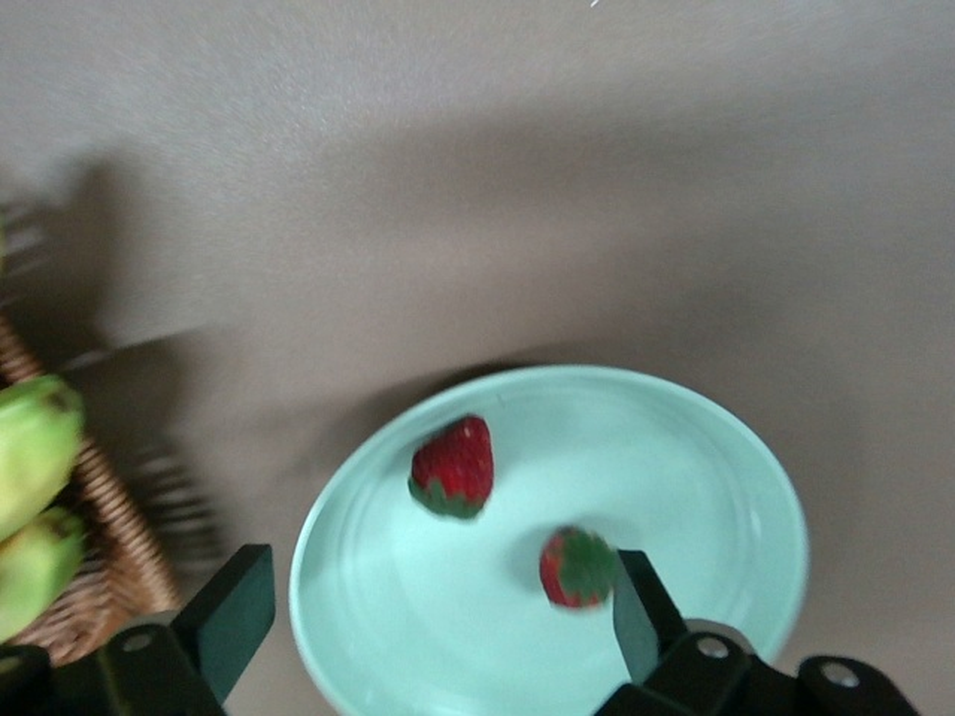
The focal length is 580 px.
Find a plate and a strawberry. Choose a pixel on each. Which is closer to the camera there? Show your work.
Plate: at (423, 612), depth ≈ 25.2 cm
Strawberry: at (452, 469), depth ≈ 19.9 cm
Comparison: 19.9 < 25.2
Answer: strawberry
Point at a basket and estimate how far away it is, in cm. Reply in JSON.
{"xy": [124, 581], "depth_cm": 21.7}
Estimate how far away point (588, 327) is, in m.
0.213
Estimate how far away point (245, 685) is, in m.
0.268
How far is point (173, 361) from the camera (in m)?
0.208
